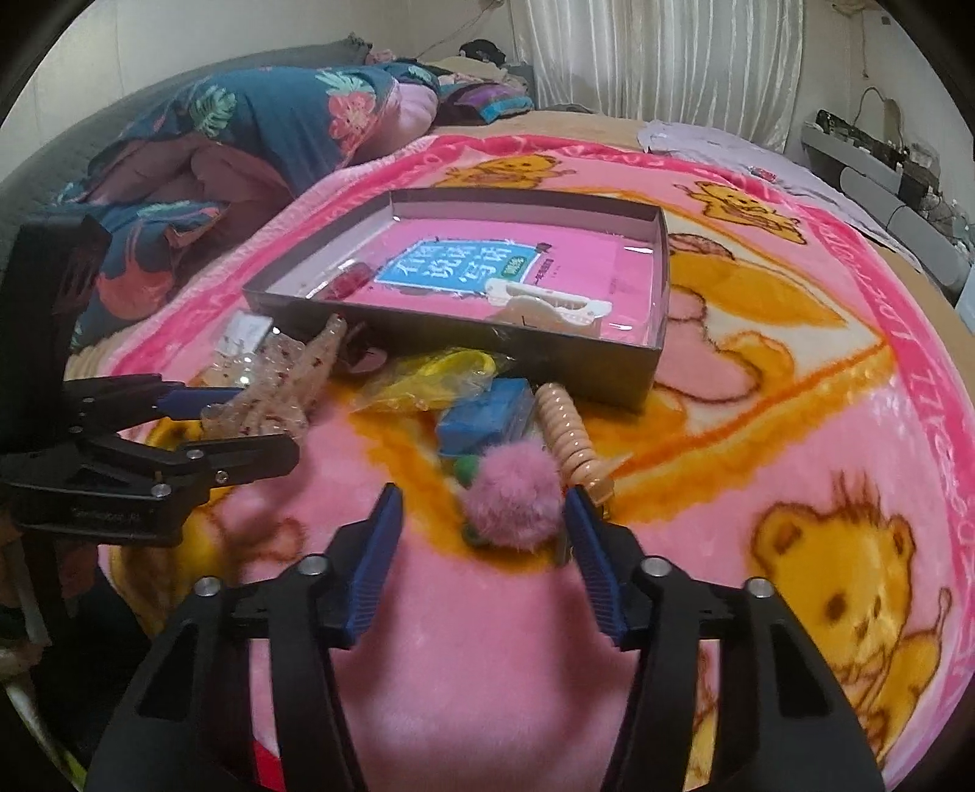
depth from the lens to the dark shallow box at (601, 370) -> The dark shallow box at (601, 370) appears at a camera distance of 17.0 centimeters.
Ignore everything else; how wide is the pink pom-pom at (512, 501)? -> The true width of the pink pom-pom at (512, 501) is 3.5 centimeters.
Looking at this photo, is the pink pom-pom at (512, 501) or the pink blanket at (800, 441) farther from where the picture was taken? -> Between the pink pom-pom at (512, 501) and the pink blanket at (800, 441), the more distant from the lens is the pink blanket.
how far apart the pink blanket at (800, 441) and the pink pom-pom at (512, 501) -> The direct distance between the pink blanket at (800, 441) and the pink pom-pom at (512, 501) works out to 17.0 centimeters.
